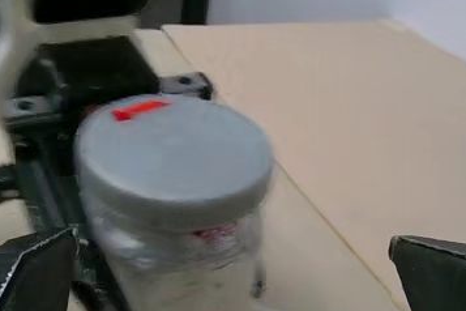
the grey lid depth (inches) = 5
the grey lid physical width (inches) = 2
